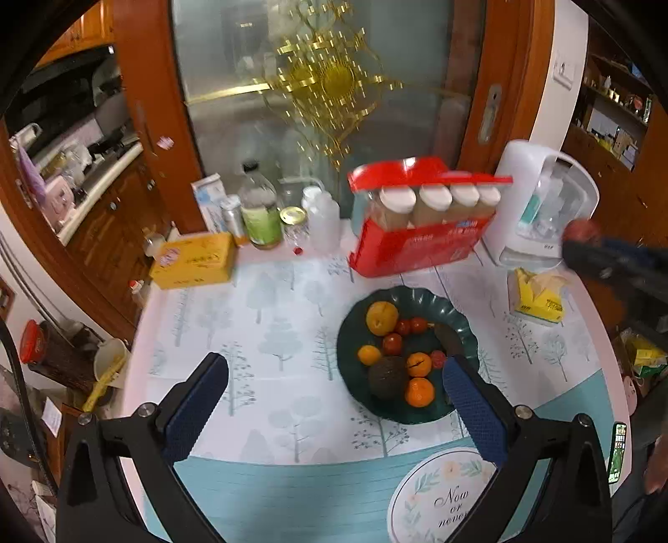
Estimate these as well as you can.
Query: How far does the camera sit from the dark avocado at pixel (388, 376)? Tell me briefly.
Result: About 32.4 centimetres from the camera.
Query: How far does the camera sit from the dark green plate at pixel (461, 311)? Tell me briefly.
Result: About 44.8 centimetres from the camera.
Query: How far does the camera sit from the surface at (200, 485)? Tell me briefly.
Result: About 25.6 centimetres from the camera.
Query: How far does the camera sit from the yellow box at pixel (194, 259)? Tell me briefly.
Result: About 46.5 centimetres from the camera.
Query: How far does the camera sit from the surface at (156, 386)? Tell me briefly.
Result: About 34.9 centimetres from the camera.
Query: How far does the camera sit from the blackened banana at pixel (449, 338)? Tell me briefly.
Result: About 38.1 centimetres from the camera.
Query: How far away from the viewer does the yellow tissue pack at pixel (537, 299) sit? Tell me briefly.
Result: Its depth is about 39.6 centimetres.
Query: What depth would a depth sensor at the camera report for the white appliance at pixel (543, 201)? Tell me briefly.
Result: The depth is 43.1 centimetres.
